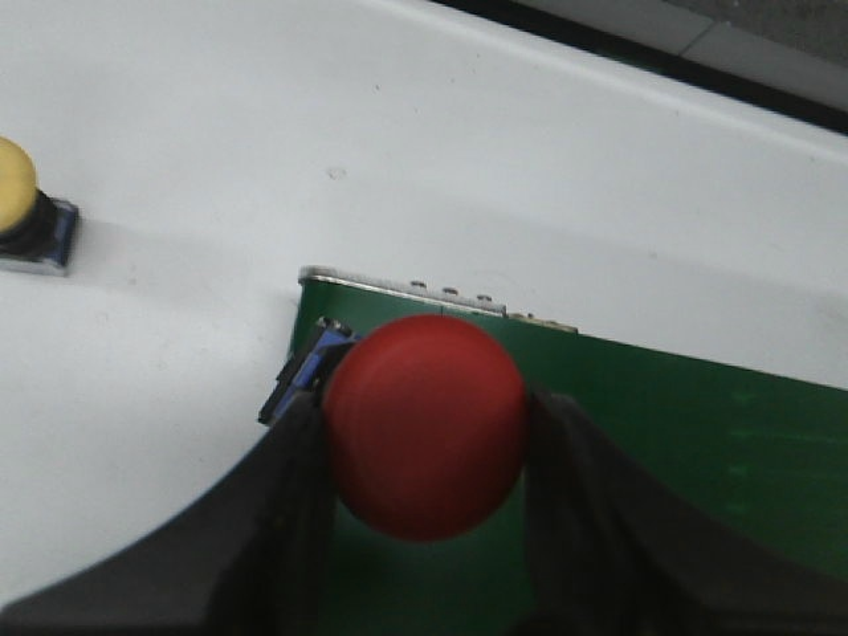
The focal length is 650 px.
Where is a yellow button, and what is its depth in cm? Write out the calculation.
Location: (19, 184)
Endpoints: (18, 147), (18, 223)
Apparent span = 223 - 147 = 76 px
Actual span ≈ 2.7 cm
Depth = focal length × actual span / apparent span = 650 × 2.7 / 76 = 23.1 cm
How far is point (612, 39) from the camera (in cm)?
38.8
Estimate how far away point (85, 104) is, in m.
0.308
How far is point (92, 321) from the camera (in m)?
0.286
